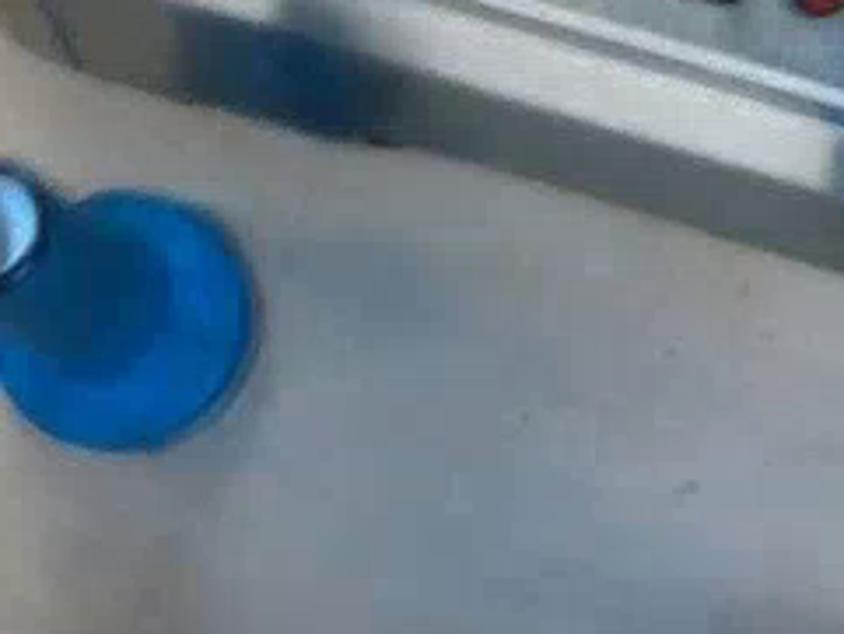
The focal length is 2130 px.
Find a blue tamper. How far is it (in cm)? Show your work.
Location: (92, 306)
Edge pixels: (51, 435), (105, 192)
Size in the image = √((105 - 51)² + (435 - 192)²) = 249 px
Physical size ≈ 4.6 cm
Depth = focal length · physical size / size in the image = 2130 · 4.6 / 249 = 39.3 cm
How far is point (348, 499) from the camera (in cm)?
39.9
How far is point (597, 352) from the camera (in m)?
0.403
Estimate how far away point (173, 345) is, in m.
0.394
